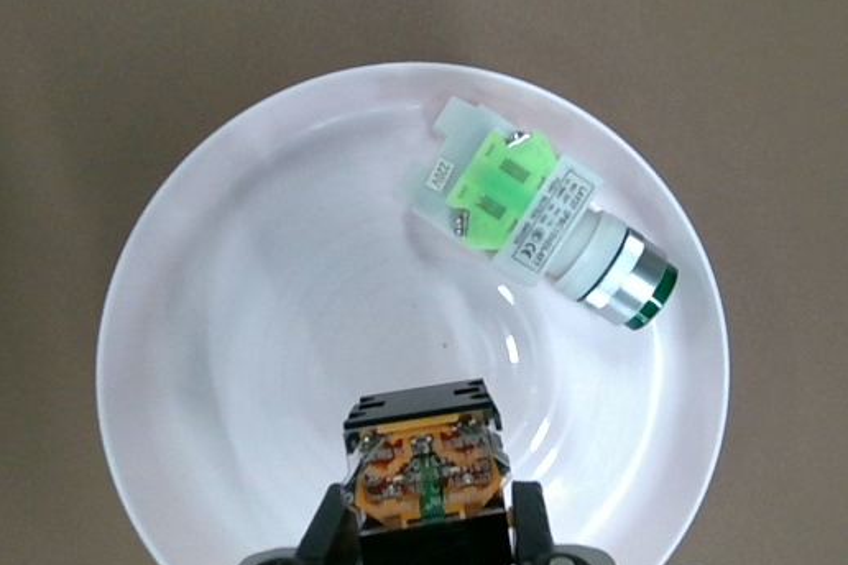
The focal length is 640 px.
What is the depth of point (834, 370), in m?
0.214
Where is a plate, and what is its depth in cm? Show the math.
Pixel: (283, 291)
Opposite edges: (101, 332), (724, 320)
Size in pixels = √((724 - 101)² + (332 - 320)²) = 623 px
Physical size ≈ 18.3 cm
Depth = focal length × physical size / size in pixels = 640 × 18.3 / 623 = 18.8 cm
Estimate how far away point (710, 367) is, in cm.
19.6
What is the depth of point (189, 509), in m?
0.194
